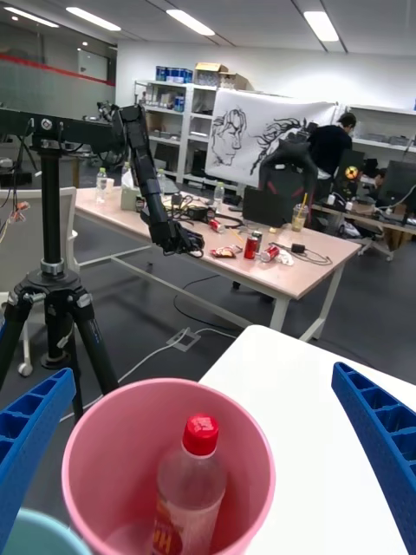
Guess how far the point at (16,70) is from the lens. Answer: Looks like 5.76 meters.
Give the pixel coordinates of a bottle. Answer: (184,499)
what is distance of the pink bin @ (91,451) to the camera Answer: It's roughly 0.29 meters from the lens.
